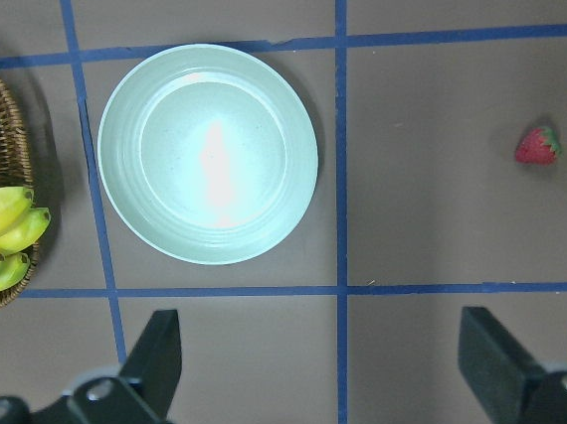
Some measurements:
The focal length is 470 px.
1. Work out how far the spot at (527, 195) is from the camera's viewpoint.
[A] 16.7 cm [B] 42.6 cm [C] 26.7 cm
B
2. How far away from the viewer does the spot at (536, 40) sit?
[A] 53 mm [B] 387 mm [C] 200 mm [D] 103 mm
B
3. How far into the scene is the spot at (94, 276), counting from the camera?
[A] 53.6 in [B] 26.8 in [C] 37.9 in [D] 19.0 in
D
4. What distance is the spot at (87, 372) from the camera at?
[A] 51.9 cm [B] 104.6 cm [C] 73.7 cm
A
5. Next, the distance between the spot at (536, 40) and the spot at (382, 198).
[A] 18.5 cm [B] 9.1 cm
A
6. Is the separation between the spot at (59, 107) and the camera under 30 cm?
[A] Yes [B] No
B
